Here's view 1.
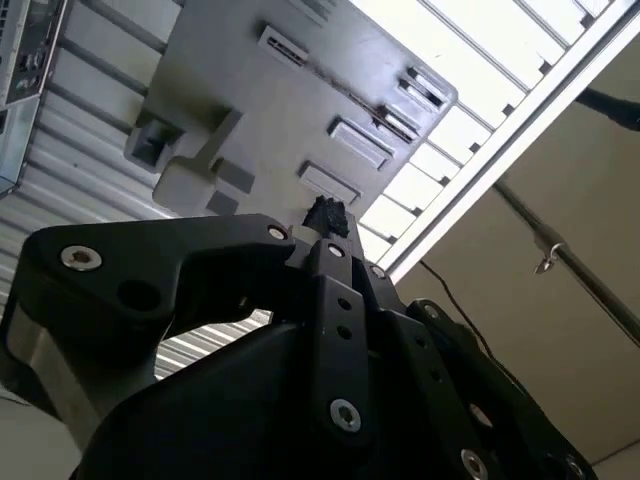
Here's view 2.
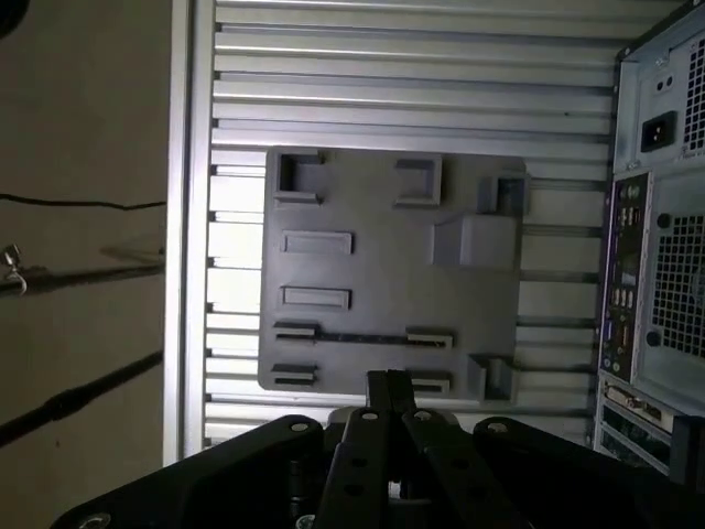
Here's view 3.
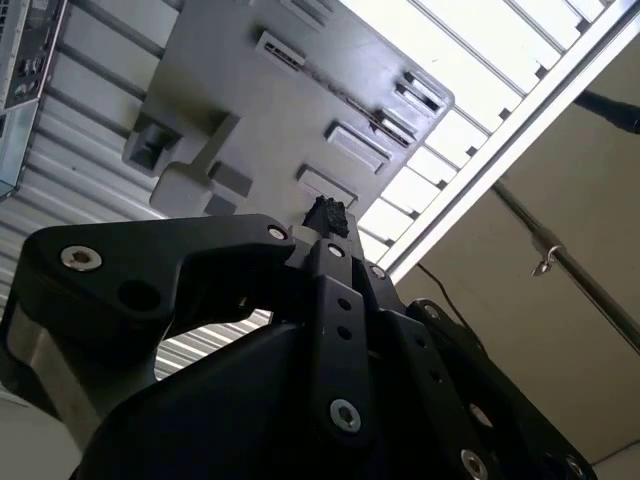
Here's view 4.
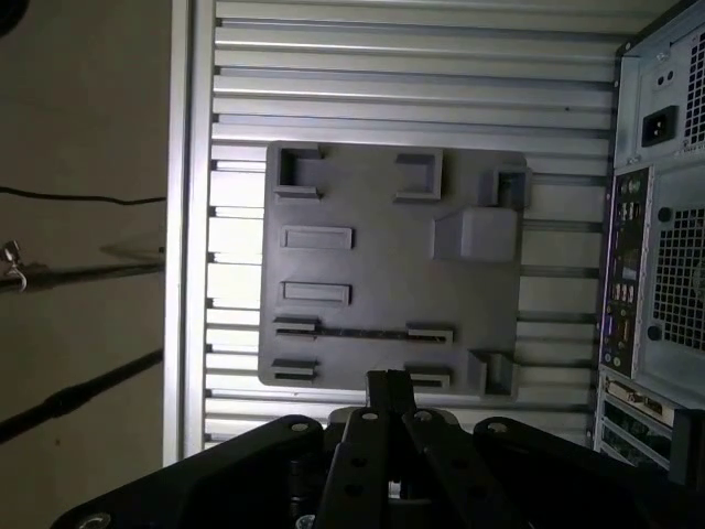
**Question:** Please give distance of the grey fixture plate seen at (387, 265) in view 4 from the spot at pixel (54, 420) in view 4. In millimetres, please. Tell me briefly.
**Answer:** roughly 1236 mm

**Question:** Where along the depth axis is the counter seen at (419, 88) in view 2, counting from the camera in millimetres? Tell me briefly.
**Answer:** Approximately 362 mm.

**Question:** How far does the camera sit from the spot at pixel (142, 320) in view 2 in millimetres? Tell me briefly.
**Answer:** Somewhere near 1169 mm.

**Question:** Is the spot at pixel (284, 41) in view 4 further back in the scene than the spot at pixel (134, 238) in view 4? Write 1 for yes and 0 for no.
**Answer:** 0

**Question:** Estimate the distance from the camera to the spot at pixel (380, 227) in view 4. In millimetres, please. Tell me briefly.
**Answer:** 361 mm, roughly.

